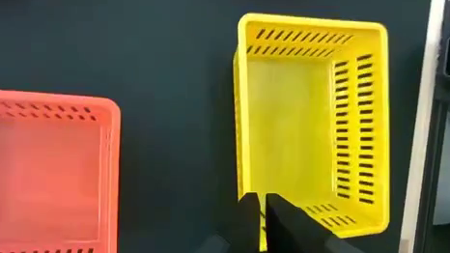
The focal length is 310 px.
Operator: Looking at the image, how far left or right of the fingertips is the orange basket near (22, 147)? Round it. Don't use digits.
Robot: left sixteen centimetres
Operator: Question for the scene: gripper goes 20 centimetres ahead in its facing direction — is the orange basket still beyond it?
Robot: no
